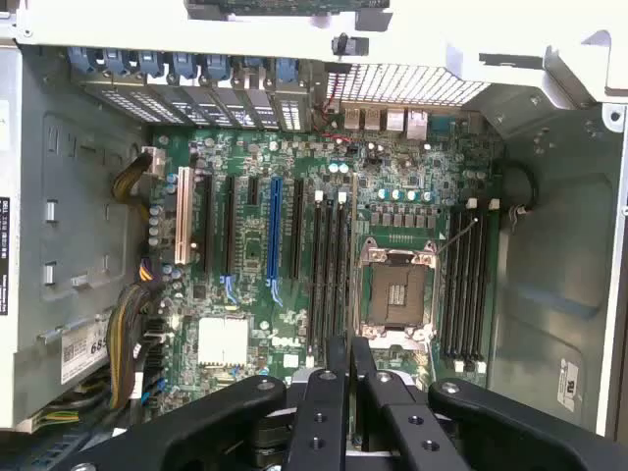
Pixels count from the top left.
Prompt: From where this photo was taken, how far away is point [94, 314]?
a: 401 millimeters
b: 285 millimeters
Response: b

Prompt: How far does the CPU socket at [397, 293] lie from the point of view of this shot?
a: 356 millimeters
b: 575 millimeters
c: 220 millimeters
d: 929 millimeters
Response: a

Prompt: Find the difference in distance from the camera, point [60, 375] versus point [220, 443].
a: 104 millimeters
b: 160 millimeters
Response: b

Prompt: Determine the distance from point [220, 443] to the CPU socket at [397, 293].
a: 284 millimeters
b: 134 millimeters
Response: a

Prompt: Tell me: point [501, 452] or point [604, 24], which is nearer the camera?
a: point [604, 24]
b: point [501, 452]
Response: b

